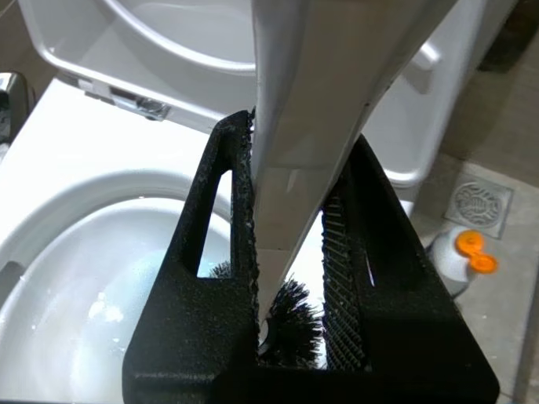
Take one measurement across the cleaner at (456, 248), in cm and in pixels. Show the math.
Physical span ≈ 6.1 cm
Opposite edges: (447, 232), (473, 278)
Span in pixels = √((473 - 447)² + (278 - 232)²) = 53 px
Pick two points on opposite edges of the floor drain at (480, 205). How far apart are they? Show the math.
Physical span ≈ 9.4 cm
Opposite edges: (452, 195), (506, 214)
Span in pixels = √((506 - 452)² + (214 - 195)²) = 57 px
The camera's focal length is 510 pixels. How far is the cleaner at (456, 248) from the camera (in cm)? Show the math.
Depth = focal length × physical span / span in pixels = 510 × 6.1 / 53 = 58.7 cm
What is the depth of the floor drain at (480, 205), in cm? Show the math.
Depth = focal length × physical span / span in pixels = 510 × 9.4 / 57 = 84.1 cm
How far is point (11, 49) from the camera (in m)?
0.876
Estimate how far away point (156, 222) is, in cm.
57.0
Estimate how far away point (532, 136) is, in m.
0.779
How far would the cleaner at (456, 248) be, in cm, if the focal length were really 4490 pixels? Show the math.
Depth = focal length × physical span / span in pixels = 4490 × 6.1 / 53 = 516.8 cm
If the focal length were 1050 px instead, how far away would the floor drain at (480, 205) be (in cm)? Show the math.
Depth = focal length × physical span / span in pixels = 1050 × 9.4 / 57 = 173.2 cm
